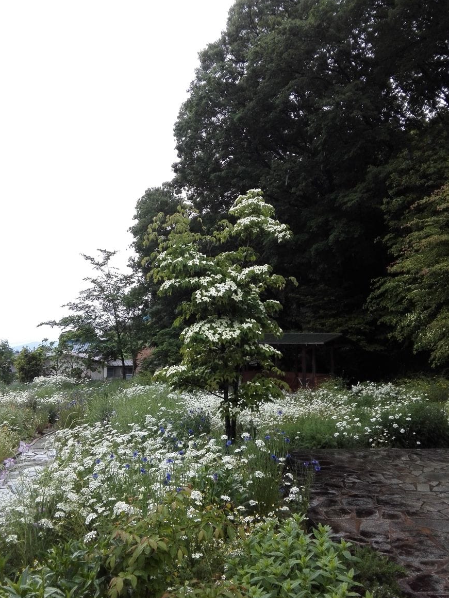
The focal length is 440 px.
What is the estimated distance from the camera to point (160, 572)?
7.33 ft

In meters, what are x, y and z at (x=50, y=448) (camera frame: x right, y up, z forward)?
(-2.11, -1.81, 5.40)

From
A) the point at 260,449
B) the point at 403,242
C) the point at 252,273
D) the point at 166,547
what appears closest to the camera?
the point at 166,547

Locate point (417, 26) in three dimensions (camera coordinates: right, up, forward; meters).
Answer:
(6.18, 8.74, 14.14)

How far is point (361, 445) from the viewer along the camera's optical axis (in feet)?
22.3

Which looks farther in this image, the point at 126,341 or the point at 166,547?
the point at 126,341

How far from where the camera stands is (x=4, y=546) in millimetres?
3055

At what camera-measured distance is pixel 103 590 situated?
6.98 feet

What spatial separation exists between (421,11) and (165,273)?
13177mm

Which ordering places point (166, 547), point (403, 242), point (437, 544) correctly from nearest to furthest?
point (166, 547) < point (437, 544) < point (403, 242)

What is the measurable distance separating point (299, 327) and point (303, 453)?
40.3 ft

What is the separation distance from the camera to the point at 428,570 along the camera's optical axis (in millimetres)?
3009

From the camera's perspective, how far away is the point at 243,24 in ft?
64.2

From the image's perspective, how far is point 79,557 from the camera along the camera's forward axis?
228 cm

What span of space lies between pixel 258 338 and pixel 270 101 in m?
13.6

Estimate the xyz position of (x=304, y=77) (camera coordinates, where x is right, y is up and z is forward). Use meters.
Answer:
(2.87, 8.00, 15.92)

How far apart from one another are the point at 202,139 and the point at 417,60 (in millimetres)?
8738

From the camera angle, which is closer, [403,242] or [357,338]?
[403,242]

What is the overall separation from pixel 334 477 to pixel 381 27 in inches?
585

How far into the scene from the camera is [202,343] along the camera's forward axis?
5820 mm

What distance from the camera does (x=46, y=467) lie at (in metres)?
4.27

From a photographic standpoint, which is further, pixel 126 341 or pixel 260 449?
pixel 126 341

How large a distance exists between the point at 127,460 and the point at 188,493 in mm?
1808
